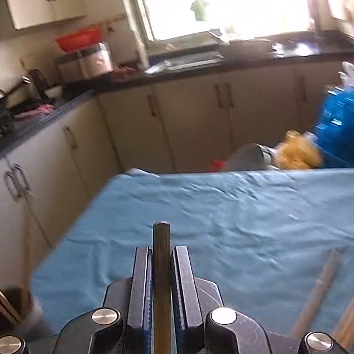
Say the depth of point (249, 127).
5 ft.
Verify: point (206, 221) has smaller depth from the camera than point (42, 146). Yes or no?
Yes.
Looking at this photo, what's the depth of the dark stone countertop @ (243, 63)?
5 ft.
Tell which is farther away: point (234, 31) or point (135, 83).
Point (234, 31).
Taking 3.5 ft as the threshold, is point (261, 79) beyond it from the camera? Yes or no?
Yes.
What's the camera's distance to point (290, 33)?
6 ft.
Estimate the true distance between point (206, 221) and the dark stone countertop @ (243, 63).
4 ft.
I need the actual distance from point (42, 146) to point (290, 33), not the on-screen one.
5 ft.
